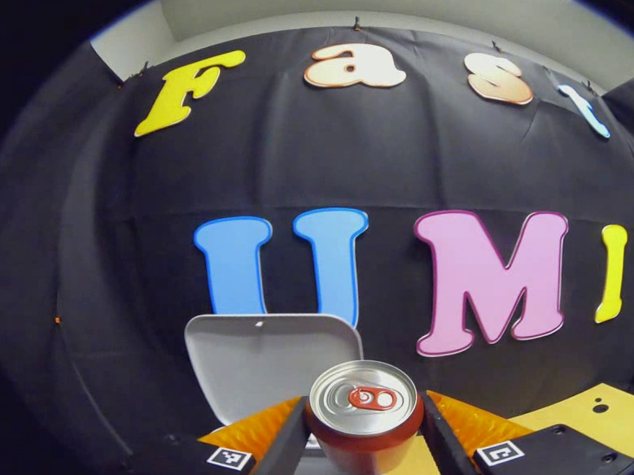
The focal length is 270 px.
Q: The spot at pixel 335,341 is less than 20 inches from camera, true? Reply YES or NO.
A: YES.
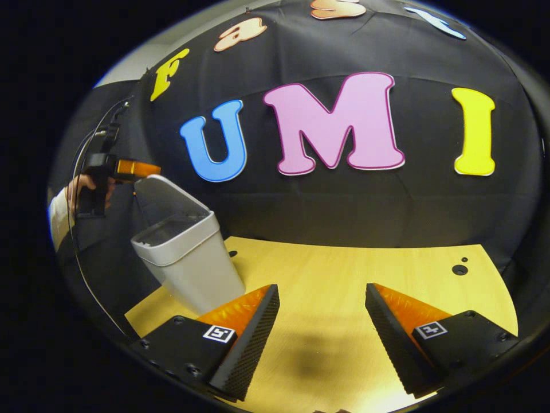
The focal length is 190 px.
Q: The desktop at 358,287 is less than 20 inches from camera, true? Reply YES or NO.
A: YES.
